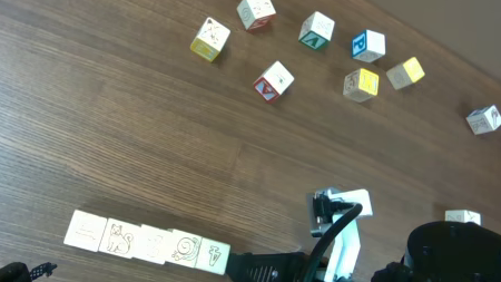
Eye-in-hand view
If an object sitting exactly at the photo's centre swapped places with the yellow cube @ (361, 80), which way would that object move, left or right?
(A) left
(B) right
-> B
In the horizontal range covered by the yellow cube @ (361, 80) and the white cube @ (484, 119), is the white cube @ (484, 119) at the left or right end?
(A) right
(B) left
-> A
